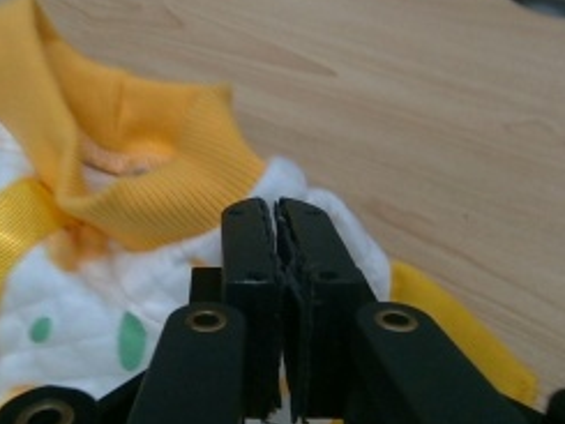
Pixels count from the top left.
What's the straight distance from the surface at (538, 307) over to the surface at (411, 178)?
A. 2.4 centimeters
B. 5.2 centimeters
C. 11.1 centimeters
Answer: B
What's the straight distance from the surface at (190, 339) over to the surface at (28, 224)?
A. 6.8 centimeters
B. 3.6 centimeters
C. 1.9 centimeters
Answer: A
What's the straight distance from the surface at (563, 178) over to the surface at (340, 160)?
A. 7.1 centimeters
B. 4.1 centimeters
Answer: A
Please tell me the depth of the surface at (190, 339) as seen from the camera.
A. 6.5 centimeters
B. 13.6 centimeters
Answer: A
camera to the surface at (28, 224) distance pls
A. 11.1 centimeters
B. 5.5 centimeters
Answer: A
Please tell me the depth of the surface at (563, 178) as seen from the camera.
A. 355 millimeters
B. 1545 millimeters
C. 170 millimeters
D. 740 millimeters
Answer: C
